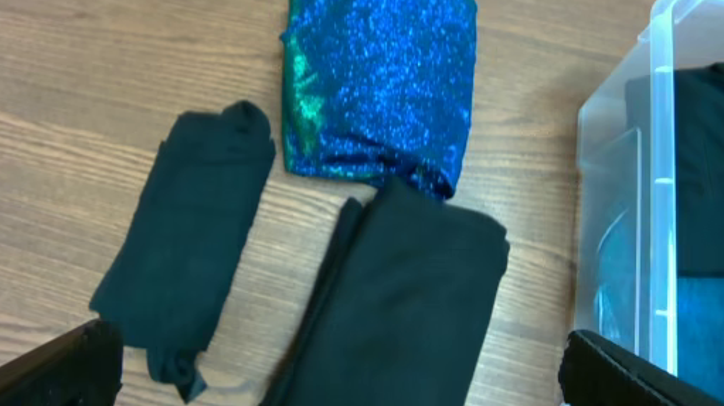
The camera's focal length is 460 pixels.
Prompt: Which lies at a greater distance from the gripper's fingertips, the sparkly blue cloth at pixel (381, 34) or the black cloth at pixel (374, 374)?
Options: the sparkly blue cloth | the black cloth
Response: the sparkly blue cloth

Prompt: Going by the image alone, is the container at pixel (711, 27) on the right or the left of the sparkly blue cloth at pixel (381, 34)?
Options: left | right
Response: right

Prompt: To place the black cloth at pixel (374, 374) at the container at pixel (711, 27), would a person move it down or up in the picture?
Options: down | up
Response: up

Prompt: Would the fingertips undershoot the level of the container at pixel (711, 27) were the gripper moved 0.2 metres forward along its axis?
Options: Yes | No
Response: Yes

